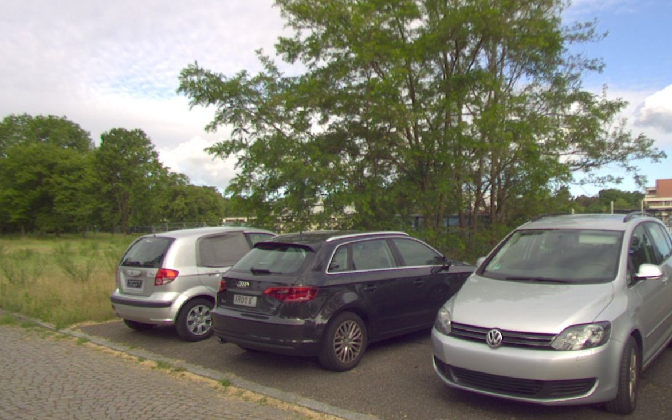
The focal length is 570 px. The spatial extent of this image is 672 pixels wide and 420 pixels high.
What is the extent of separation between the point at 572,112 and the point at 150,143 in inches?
2116

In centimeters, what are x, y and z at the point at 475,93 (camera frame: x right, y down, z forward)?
(294, -240, 1183)

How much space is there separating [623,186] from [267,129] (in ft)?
29.5

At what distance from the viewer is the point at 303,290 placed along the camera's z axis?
5.76 meters

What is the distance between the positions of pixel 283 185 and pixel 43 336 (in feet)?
19.0

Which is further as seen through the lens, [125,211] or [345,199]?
[125,211]

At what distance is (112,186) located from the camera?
64.7 meters

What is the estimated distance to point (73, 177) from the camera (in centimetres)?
6877

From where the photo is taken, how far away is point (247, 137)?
13.0 m

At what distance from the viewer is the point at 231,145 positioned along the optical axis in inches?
450

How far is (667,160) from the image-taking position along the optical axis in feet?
47.8

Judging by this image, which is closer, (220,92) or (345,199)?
(345,199)

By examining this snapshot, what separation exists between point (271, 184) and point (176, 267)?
13.6 ft

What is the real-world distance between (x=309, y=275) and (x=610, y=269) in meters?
3.20

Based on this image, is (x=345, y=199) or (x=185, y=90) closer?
(x=345, y=199)

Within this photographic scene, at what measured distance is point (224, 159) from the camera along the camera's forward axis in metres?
11.2

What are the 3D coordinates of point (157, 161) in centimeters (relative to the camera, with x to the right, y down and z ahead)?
(-1867, -498, 6322)

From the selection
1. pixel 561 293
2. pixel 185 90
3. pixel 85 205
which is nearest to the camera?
pixel 561 293

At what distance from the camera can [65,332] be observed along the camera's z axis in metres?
9.41

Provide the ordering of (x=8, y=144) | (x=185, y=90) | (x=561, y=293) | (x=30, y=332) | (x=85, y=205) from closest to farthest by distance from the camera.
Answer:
(x=561, y=293)
(x=30, y=332)
(x=185, y=90)
(x=85, y=205)
(x=8, y=144)

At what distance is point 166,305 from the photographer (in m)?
7.61

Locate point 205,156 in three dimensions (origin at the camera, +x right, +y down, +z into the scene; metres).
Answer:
(-2.40, -0.97, 11.00)

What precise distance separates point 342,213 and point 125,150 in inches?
2230
